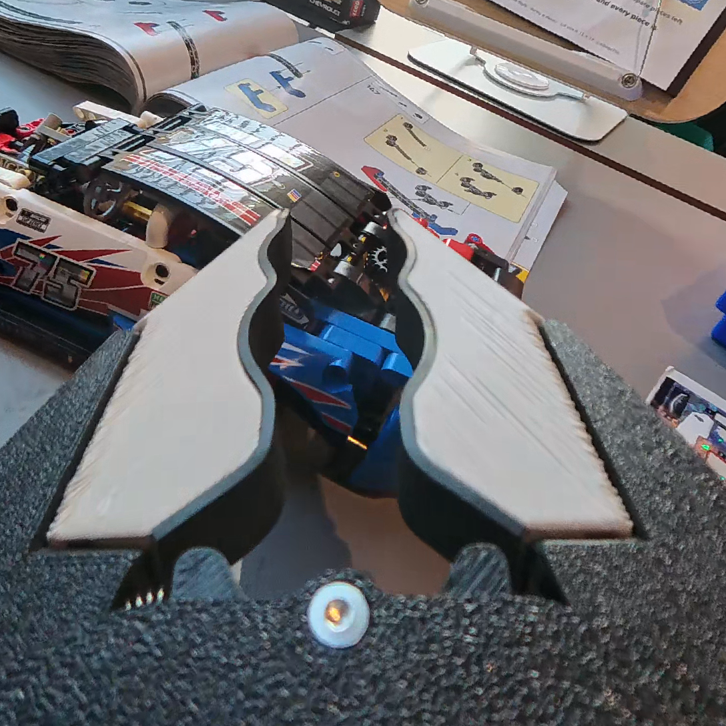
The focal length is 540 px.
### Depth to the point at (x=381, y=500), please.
The depth is 20.6 cm.

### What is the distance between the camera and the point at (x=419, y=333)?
The point at (x=419, y=333) sits about 10.1 cm away.

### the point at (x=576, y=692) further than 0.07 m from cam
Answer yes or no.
no

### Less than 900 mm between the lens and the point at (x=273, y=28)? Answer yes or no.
yes

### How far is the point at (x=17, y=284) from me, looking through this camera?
Estimated at 20.0 cm.

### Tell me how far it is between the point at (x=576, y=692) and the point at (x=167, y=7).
Looks like 53.9 cm.

